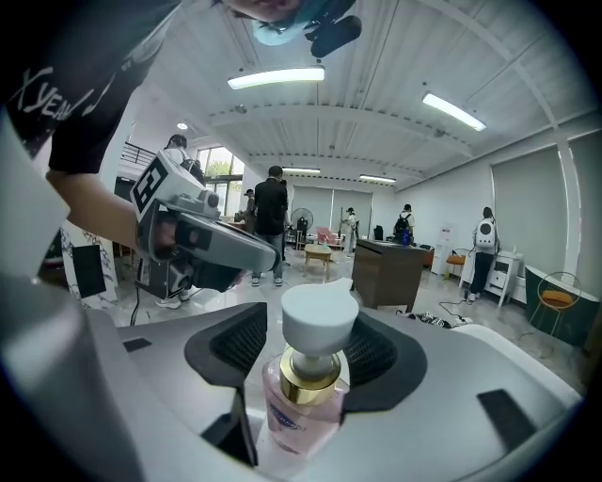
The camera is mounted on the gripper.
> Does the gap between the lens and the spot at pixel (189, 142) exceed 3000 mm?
Yep
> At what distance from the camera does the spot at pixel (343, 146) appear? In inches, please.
125.5
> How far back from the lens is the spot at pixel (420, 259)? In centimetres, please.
110.5
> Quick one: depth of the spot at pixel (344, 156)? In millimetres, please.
3743
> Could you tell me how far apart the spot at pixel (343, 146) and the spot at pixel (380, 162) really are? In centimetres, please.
134.7
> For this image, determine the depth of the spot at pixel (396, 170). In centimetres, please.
368.6
